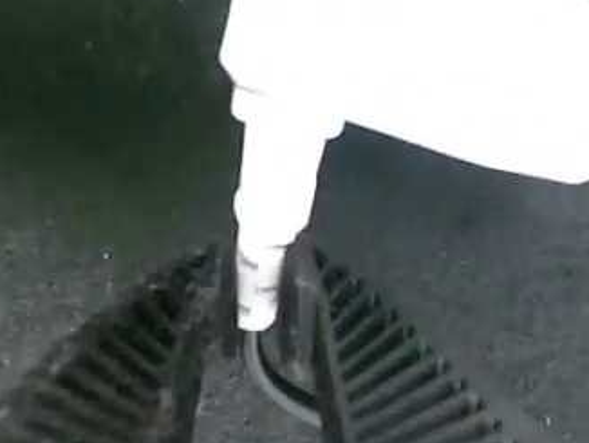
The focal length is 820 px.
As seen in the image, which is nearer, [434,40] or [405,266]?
[434,40]

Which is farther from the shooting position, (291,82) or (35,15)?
(35,15)

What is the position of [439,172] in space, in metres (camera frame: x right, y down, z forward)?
(0.024, -0.008, 0.135)

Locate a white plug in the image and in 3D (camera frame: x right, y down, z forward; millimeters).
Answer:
(434, 71), at (18, -19, 104)

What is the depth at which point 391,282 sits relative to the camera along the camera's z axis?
14.4 cm

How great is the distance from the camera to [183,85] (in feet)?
0.426

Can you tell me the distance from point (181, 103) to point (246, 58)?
3.1 centimetres

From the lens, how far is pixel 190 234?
0.461 ft

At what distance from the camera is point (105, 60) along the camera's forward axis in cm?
12.9

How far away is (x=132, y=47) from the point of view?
5.03 inches

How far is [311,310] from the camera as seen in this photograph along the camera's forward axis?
118 mm

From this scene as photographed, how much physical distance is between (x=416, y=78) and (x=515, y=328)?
0.060m

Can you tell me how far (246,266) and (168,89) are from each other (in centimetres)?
3.1

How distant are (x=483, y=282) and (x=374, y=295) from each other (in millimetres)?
34

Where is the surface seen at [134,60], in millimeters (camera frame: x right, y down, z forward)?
(-25, -25, 128)

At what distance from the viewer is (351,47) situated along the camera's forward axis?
104 mm

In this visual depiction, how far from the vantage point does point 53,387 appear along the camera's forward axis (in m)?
0.099

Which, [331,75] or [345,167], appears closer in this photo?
[331,75]
